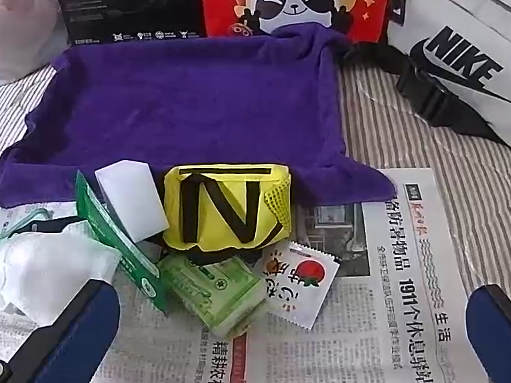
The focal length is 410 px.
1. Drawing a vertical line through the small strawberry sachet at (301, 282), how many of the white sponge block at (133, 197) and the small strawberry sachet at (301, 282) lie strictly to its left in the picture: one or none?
One.
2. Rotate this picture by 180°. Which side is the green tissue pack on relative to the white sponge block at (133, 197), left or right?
Left.
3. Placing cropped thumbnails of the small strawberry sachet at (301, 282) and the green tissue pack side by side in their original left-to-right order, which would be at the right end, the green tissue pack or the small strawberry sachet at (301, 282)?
The small strawberry sachet.
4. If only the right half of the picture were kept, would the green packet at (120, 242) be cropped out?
Yes.
